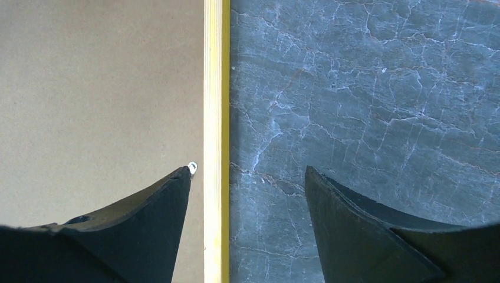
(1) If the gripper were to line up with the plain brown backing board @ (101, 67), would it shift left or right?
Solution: left
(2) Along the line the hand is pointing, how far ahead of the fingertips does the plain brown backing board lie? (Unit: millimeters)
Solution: 116
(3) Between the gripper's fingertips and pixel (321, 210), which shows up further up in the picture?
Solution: the gripper's fingertips
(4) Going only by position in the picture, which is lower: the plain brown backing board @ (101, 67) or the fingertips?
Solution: the fingertips
